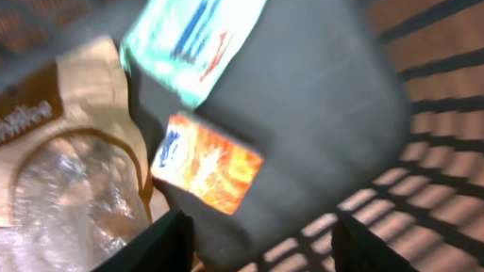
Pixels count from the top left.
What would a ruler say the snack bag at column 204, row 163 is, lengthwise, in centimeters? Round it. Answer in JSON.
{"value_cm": 7}

